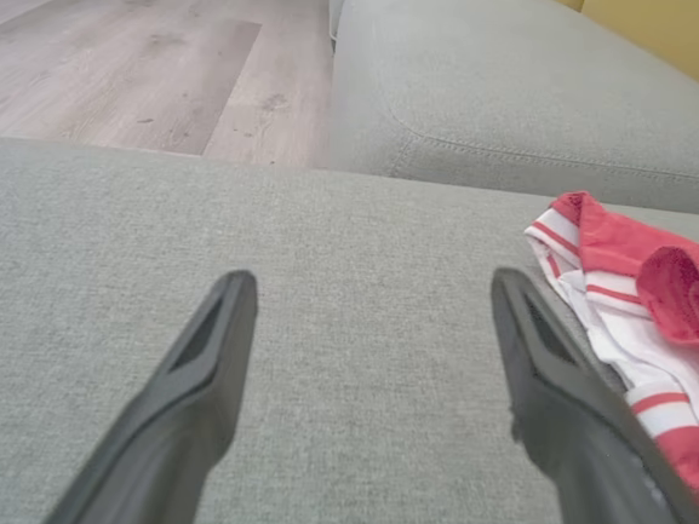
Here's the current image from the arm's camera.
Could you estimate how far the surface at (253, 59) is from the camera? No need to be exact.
The surface at (253, 59) sits about 178 cm away.
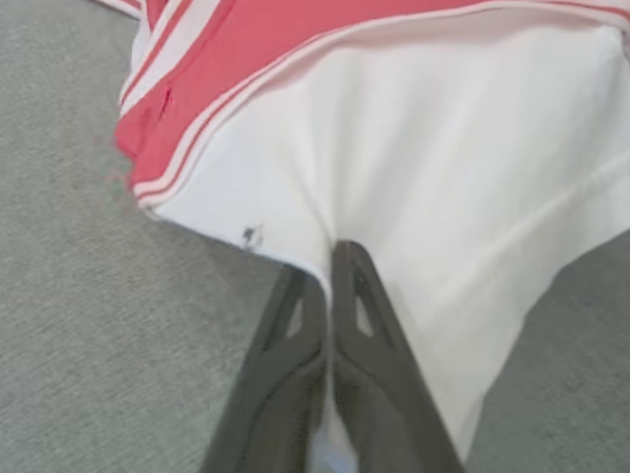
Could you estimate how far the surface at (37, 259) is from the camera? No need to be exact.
The surface at (37, 259) sits about 22 cm away.
